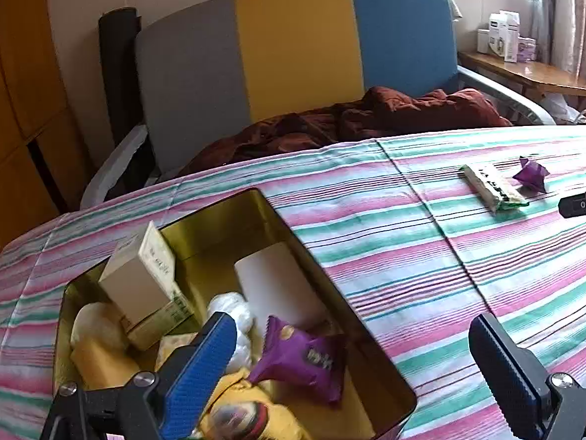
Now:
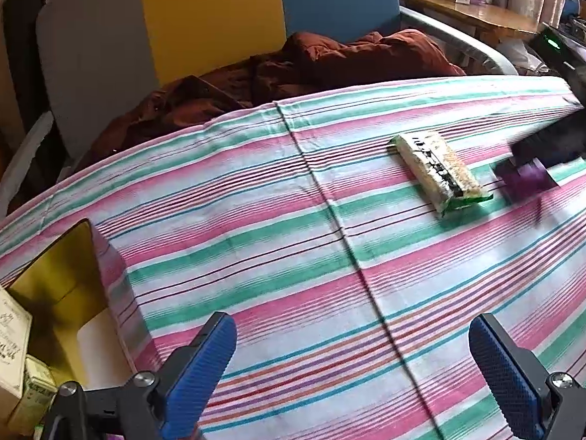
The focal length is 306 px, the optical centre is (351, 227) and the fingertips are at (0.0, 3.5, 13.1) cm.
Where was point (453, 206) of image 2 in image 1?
[502, 207]
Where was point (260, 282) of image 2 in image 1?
[382, 240]
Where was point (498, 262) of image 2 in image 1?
[533, 242]
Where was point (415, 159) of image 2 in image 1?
[477, 179]
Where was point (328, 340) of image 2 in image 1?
[429, 271]
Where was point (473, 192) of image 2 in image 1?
[516, 200]
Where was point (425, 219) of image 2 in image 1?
[485, 215]
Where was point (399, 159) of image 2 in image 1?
[466, 180]
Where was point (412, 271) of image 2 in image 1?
[478, 241]
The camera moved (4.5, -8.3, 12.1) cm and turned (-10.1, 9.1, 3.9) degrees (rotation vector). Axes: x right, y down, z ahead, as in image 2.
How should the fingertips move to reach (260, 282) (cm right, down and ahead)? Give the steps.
Same point in image 1: (382, 240)
Lens distortion: small
Corrected for the turn = (382, 240) rotated by (10.1, -9.1, -3.9) degrees = (332, 185)
Parallax in y = 185 - 282 = -97 px
Pixels from centre = 185 - 227 = -42 px
Depth = (focal length · move down - pixels from centre · move ahead) / parallax = (306 · (-8.3) - (-42) · 12.1) / (-97) = (-2539.8 - (-508.2)) / (-97) = -2031.6 / (-97) = 20.9 cm
Right of the camera ≈ -6.5 cm
Down from the camera ≈ 3.9 cm
From the fingertips = (right, down, depth) - fingertips = (-6.5, 3.9, 20.9) - (0.0, 3.5, 13.1) = (-6.5, 0.4, 7.8) cm
Would the fingertips close on that exact spot? no
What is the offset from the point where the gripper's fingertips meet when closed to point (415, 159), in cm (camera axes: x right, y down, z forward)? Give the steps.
Same point in image 1: (477, 179)
Lens distortion: too large to triangulate
Depth by eye ≈ 27.6 cm
Right of the camera ≈ 6.0 cm
Down from the camera ≈ -6.4 cm
From the fingertips = (right, down, depth) - fingertips = (6.0, -6.4, 27.6) - (0.0, 3.5, 13.1) = (6.0, -9.9, 14.5) cm
Would the fingertips close on that exact spot? no
